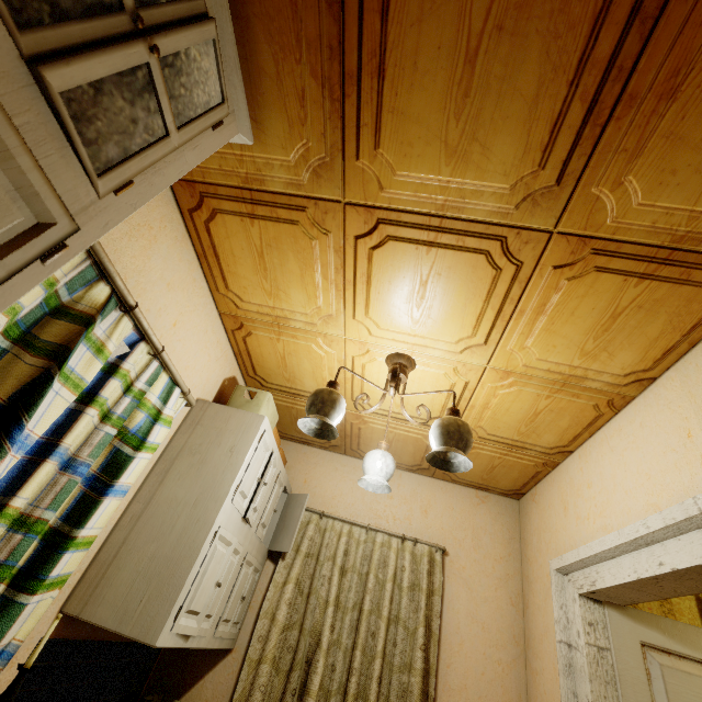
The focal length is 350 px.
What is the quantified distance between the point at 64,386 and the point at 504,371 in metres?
2.00

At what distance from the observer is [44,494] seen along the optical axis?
1281 millimetres

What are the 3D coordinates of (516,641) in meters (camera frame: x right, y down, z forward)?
(1.17, 2.06, 2.49)

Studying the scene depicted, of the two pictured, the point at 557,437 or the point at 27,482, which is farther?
the point at 557,437

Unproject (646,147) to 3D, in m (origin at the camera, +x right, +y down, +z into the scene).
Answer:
(0.91, -0.63, 1.08)

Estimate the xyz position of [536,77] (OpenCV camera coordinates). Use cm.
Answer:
(55, -80, 103)

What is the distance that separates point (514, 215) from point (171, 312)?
5.45 feet

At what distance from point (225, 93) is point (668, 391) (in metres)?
2.20

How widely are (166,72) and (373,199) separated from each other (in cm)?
79

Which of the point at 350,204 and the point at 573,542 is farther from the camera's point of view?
the point at 573,542

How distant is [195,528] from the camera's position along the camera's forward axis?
1.73 meters

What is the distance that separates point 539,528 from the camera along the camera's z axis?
8.64ft

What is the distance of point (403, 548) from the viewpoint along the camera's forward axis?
2770mm

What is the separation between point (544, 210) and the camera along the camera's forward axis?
1.29 metres

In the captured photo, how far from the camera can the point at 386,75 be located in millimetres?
1118

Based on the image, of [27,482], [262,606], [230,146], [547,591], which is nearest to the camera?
[27,482]

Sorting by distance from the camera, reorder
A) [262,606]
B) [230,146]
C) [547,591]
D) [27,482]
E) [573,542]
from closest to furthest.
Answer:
[27,482], [230,146], [573,542], [547,591], [262,606]

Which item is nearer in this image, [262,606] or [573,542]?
[573,542]

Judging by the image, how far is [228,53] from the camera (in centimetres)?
108

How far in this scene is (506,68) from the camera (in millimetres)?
1033

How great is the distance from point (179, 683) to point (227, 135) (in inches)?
127

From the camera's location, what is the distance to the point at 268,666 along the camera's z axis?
2.33 metres

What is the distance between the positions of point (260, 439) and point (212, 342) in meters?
0.70
